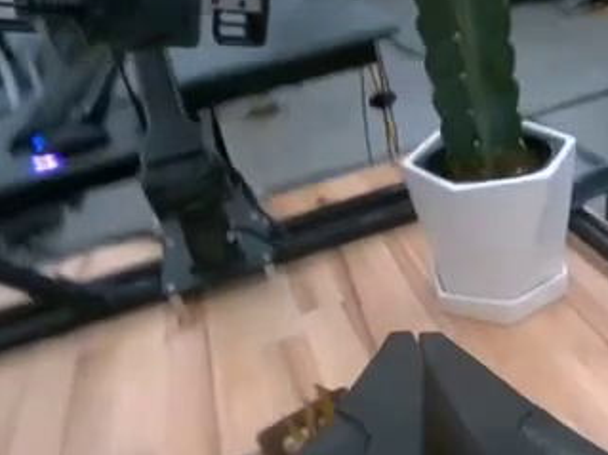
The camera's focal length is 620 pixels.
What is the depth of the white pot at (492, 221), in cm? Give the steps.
Physical size ≈ 11.8 cm
Opposite edges: (428, 233), (568, 216)
Apparent size = √((568 − 428)² + (233 − 216)²) = 141 px
Depth = focal length × physical size ÷ apparent size = 620 × 11.8 ÷ 141 = 51.9 cm
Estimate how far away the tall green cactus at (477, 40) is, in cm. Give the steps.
Physical size ≈ 6.2 cm
Opposite edges: (425, 47), (508, 37)
Apparent size = √((508 − 425)² + (47 − 37)²) = 84 px
Depth = focal length × physical size ÷ apparent size = 620 × 6.2 ÷ 84 = 45.8 cm
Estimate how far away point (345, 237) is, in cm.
71.6
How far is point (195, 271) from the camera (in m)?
0.683
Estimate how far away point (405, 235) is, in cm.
70.8
